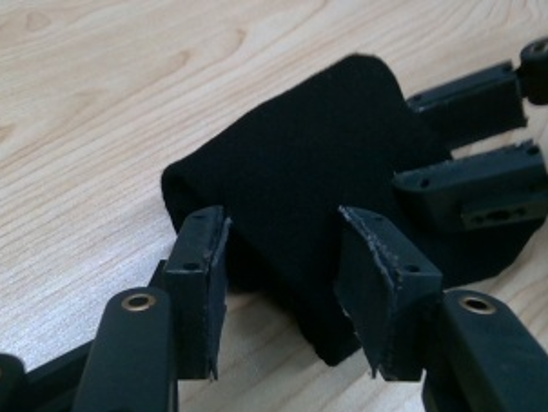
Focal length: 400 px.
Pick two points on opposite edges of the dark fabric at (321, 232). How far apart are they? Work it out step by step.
Real span ~ 7.6 cm
Opposite edges: (263, 288), (428, 129)
Apparent span = sqrt((428 - 263)**2 + (288 - 129)**2) = 229 px
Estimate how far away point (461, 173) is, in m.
0.11
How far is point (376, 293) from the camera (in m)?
0.08
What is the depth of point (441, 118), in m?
0.14
